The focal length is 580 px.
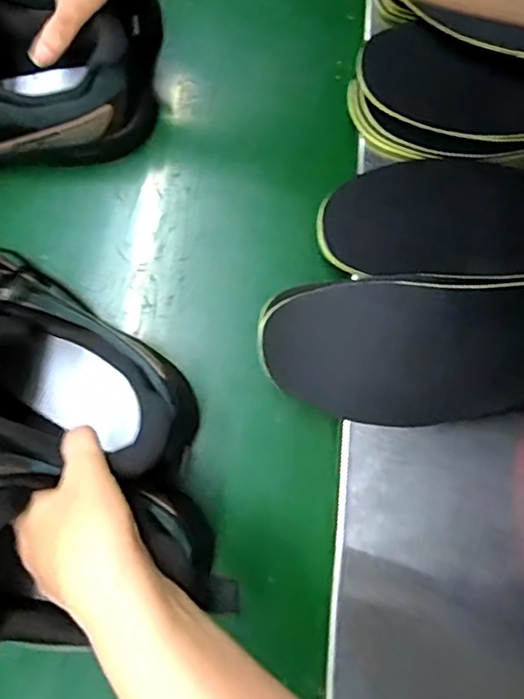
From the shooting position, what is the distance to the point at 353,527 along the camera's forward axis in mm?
464

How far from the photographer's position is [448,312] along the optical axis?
421 mm

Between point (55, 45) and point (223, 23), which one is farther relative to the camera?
point (223, 23)

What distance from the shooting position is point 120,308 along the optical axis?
1.524 feet

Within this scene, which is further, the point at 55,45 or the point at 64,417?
the point at 64,417

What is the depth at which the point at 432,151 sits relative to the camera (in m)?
0.45

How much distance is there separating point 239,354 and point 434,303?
0.16 metres

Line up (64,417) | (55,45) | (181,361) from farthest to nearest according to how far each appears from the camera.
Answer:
(181,361)
(64,417)
(55,45)

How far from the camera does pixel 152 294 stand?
0.47m

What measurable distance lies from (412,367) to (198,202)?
21.1 centimetres

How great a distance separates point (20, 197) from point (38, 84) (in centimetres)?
9.8

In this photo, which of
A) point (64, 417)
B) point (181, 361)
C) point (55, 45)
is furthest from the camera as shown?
point (181, 361)

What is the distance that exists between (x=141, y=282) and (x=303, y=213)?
153 millimetres

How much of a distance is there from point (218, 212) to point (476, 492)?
0.927ft

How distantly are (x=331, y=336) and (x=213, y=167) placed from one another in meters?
0.18

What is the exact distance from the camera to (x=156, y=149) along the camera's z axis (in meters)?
0.47

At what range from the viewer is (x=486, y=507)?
0.47 metres

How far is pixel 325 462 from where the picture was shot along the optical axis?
1.702 feet

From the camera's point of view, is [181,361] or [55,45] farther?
[181,361]

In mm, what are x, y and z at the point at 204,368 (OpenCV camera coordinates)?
(-49, 8, 484)

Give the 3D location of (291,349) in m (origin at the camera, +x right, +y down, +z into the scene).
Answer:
(0.019, -0.008, 0.434)

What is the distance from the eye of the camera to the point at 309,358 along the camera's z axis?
17.15 inches

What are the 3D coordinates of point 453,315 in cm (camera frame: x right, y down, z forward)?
(13.0, -3.1, 42.2)
